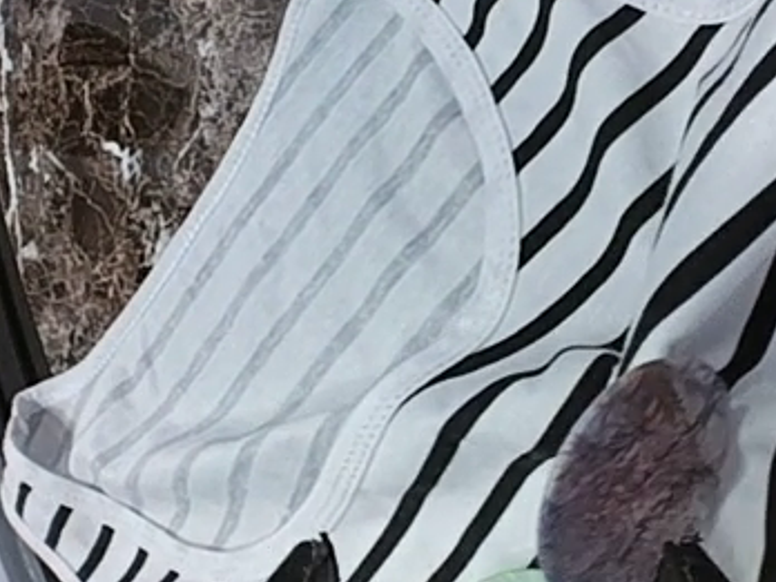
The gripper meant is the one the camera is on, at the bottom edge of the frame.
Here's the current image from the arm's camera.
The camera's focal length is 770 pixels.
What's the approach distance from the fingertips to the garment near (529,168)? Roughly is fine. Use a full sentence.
In the pointing direction, the distance still to close between the jaws and the garment near (529,168) is 11 cm.
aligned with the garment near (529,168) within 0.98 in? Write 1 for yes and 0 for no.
1
